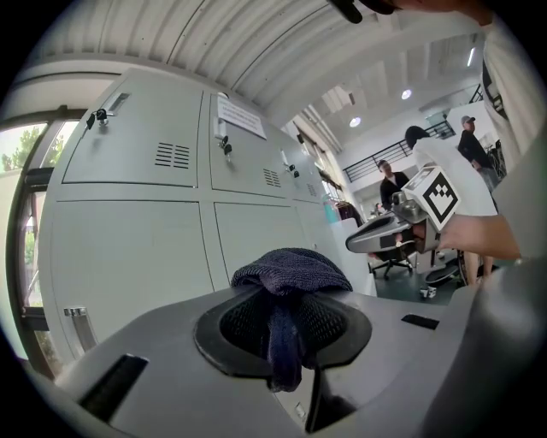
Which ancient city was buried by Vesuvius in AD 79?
Pompeii was buried by the eruption of Mount Vesuvius in AD 79.
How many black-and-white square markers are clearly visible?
Just one.
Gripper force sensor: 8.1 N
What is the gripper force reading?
The gripper force reading is 8.1 N.
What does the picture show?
A gripper holds a dark blue cloth in front of grey metal lockers, with people and another handheld device in the room to the right.
In this picture, how far from the camera is the cloth at (291, 272), in mm? Just the number.
85
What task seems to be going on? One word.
Grasping
